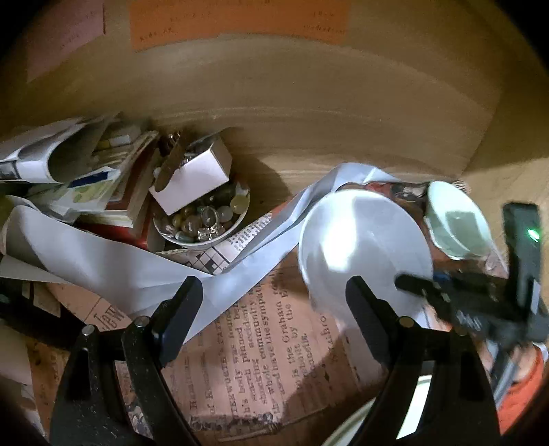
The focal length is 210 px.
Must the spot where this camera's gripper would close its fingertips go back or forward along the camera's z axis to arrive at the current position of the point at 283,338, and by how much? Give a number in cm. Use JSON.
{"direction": "forward", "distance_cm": 3.0}

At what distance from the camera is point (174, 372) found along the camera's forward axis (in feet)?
0.43

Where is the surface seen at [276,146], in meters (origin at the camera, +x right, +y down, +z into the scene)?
(0.003, -0.086, 0.224)

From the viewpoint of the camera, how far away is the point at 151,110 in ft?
0.54

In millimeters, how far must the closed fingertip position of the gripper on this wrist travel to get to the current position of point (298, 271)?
76

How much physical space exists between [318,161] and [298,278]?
0.462 ft

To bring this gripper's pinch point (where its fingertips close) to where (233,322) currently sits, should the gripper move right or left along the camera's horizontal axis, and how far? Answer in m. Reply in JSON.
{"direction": "left", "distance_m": 0.035}

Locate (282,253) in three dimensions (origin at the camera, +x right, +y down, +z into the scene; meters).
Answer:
(0.009, 0.030, 0.209)

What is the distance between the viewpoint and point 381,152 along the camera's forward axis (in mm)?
238

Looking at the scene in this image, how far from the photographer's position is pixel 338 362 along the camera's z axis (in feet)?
0.47

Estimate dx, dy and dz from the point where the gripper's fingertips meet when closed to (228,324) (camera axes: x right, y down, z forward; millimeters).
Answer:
(-39, 53, 36)

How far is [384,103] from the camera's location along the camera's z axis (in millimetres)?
185

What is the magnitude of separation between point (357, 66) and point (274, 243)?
0.20 metres

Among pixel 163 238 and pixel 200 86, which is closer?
pixel 200 86

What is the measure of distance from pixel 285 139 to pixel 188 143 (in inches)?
4.12

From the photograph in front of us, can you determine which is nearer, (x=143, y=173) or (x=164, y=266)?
(x=143, y=173)

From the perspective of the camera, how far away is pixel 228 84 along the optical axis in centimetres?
16.3

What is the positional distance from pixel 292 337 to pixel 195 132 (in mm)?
218

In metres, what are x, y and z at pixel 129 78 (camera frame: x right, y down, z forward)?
(-0.140, -0.142, 0.131)

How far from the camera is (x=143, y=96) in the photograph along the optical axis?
15.1 centimetres

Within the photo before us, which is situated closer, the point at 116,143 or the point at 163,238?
the point at 116,143

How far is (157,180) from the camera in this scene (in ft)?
0.46

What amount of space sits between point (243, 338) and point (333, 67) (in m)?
0.26

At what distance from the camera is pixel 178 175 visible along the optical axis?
0.16 meters

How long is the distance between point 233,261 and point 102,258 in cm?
12.1
